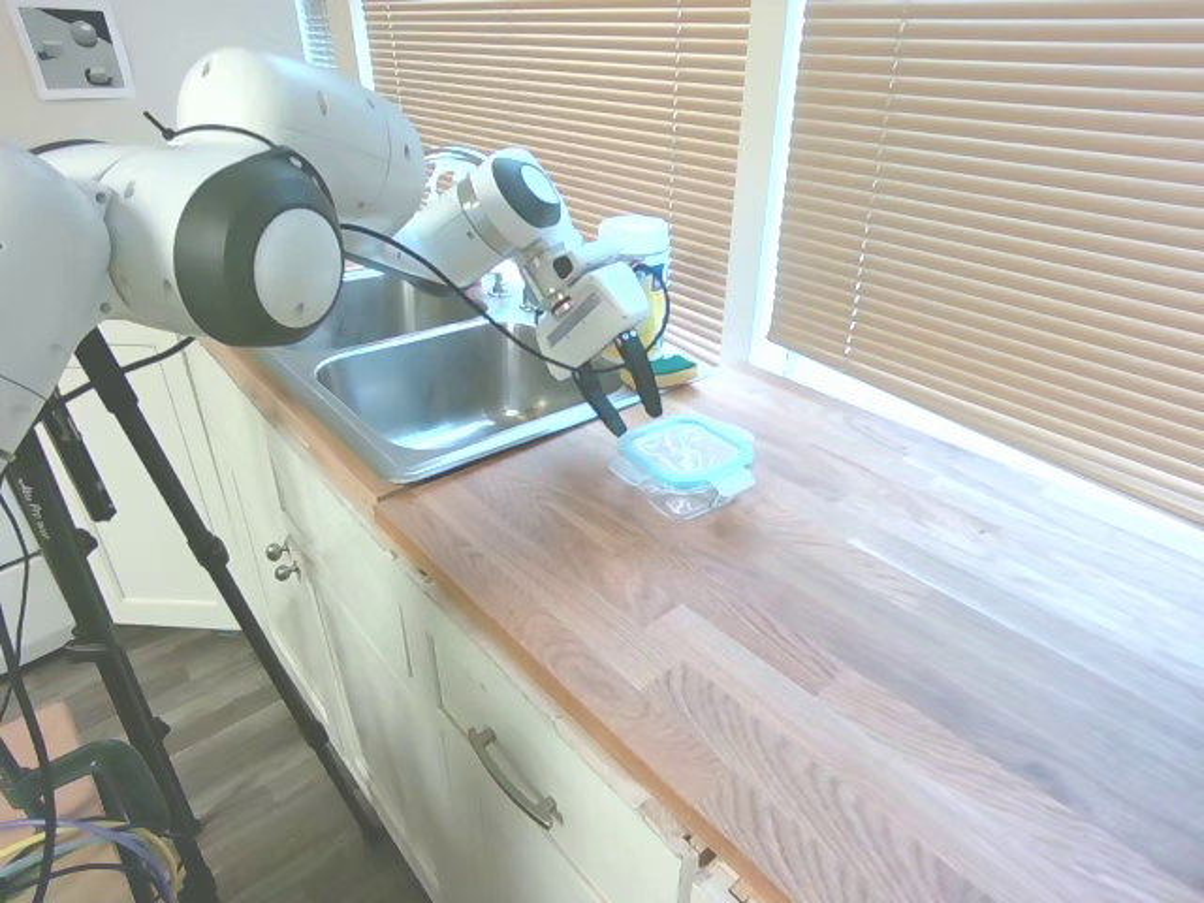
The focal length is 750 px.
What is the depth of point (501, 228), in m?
0.77
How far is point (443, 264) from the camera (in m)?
0.79
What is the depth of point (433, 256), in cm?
79.0
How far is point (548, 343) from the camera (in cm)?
93.5
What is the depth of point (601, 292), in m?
0.81
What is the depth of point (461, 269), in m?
0.80
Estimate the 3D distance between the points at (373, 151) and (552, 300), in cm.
34.1
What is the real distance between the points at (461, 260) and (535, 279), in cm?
9.5
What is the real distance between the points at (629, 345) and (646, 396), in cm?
5.9
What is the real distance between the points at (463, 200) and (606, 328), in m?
0.20
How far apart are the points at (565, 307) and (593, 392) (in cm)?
11.2
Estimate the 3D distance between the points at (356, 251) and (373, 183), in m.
0.13
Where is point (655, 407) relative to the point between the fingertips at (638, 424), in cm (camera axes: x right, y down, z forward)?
1.7, -1.7, -4.3
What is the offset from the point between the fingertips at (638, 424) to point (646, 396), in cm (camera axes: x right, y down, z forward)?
0.6, -3.0, -4.8
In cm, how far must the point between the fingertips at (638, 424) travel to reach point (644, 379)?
6.8
